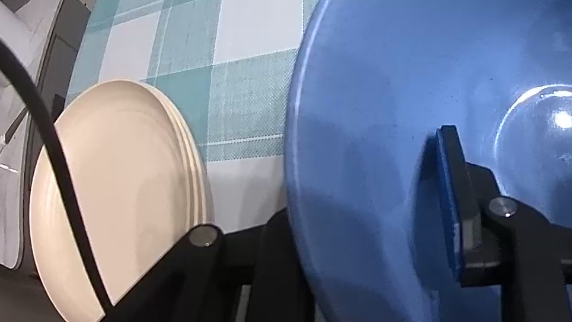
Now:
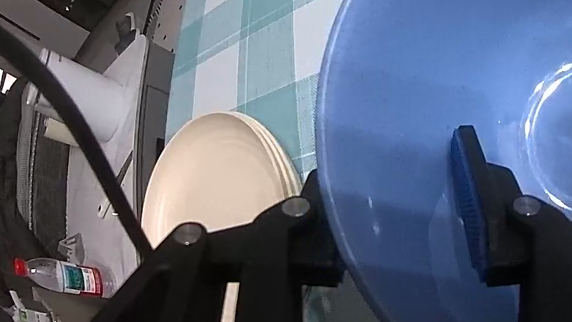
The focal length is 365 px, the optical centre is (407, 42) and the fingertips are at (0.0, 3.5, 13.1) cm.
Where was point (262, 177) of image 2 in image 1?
[165, 159]
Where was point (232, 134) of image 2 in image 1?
[139, 106]
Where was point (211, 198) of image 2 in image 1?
[107, 173]
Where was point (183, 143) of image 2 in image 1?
[85, 107]
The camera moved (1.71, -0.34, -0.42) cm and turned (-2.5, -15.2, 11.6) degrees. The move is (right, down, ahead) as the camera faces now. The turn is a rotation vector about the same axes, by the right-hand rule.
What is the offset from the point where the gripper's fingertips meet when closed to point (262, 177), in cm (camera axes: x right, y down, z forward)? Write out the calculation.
Match in image 1: (165, 159)
Lens distortion: too large to triangulate
Depth by eye ≈ 24.0 cm
Right of the camera ≈ -10.6 cm
Down from the camera ≈ 9.8 cm
From the fingertips = (right, down, depth) - fingertips = (-10.6, 9.8, 24.0) - (0.0, 3.5, 13.1) = (-10.6, 6.3, 10.9) cm
Between the fingers? no
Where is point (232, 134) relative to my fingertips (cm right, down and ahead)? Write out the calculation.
Match in image 1: (139, 106)
Lens distortion: too large to triangulate
Depth by eye ≈ 25.9 cm
Right of the camera ≈ -13.9 cm
Down from the camera ≈ 7.2 cm
From the fingertips = (right, down, depth) - fingertips = (-13.9, 7.2, 25.9) - (0.0, 3.5, 13.1) = (-13.9, 3.7, 12.8) cm
Between the fingers? no
